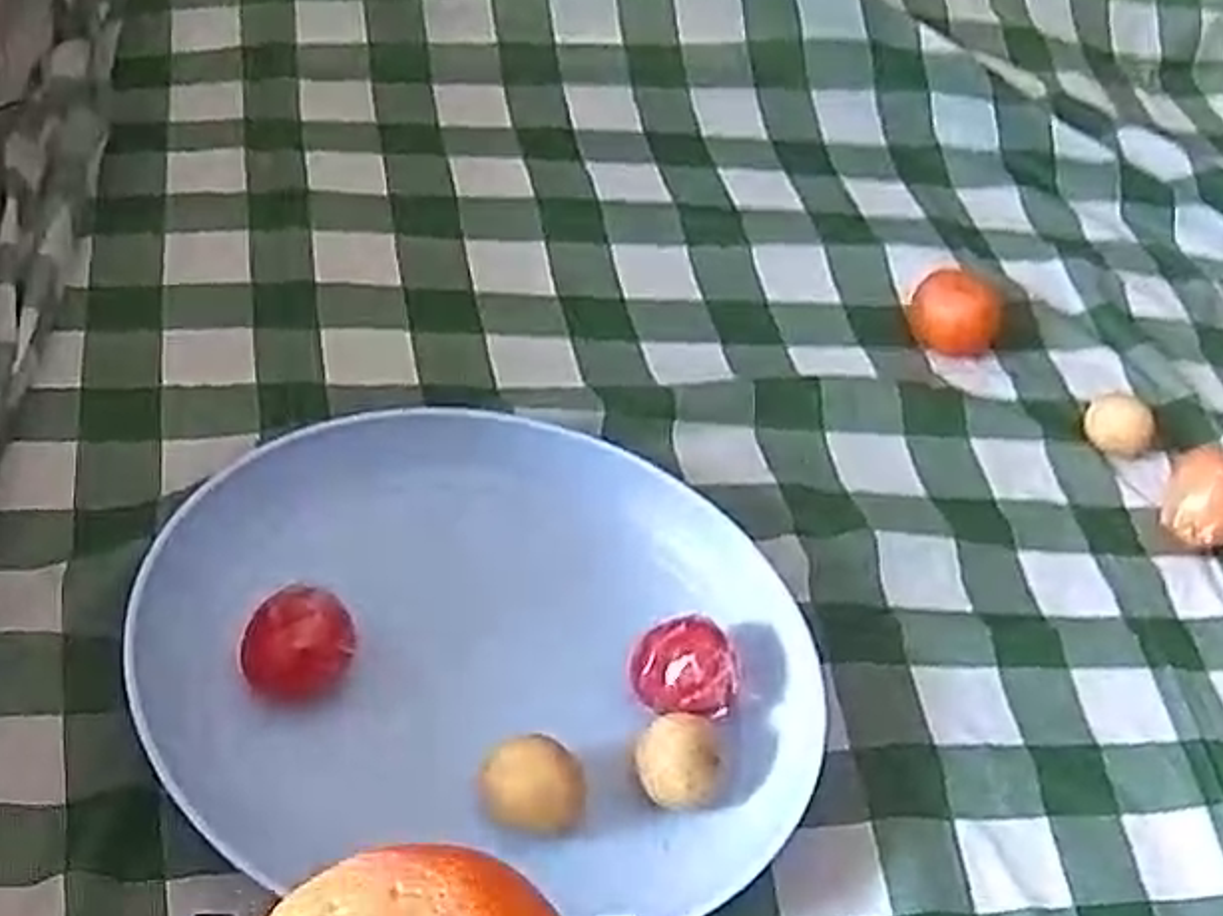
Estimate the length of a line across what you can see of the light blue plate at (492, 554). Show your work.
Physical size ≈ 19.8 cm
Opposite edges: (125, 620), (825, 705)
Apparent size = √((825 − 125)² + (705 − 620)²) = 705 px
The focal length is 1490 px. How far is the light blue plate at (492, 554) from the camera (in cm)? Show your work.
Depth = focal length × physical size / apparent size = 1490 × 19.8 / 705 = 41.8 cm
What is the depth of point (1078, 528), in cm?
51.0
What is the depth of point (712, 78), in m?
0.667
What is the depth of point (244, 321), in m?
0.530
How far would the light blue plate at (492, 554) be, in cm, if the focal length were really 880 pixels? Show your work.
Depth = focal length × physical size / apparent size = 880 × 19.8 / 705 = 24.7 cm
